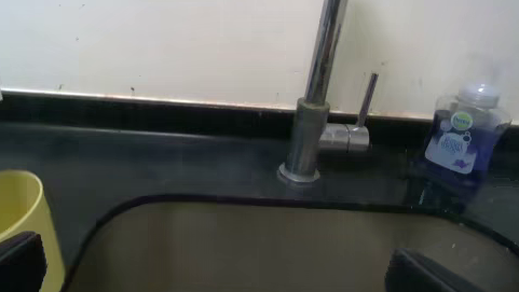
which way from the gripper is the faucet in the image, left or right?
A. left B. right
B
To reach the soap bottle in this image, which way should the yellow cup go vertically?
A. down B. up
B
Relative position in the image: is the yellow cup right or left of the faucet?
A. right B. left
B
